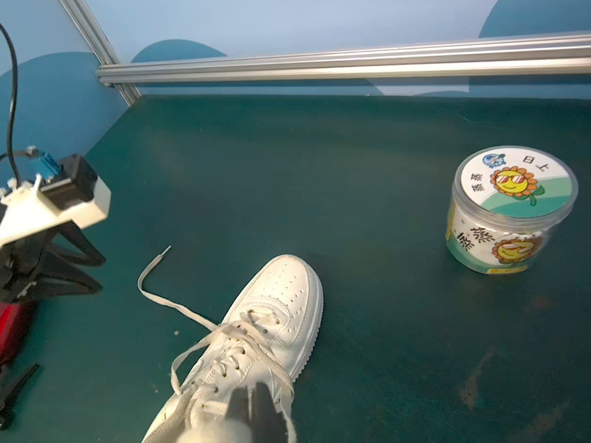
**How far do you reckon the surface at (x=577, y=288) is from the surface at (x=401, y=152)?**
9.1 inches

**From the surface at (x=85, y=129), how far is the surface at (x=256, y=110)?**
18.2 inches

**Estimate depth: the surface at (x=429, y=417).**
11.6 inches

**I need the depth offset of the surface at (x=85, y=129) relative to the surface at (x=142, y=320), please.**
13.0 inches

**So which is further, the surface at (x=256, y=110) or the surface at (x=577, y=288)?**
the surface at (x=256, y=110)

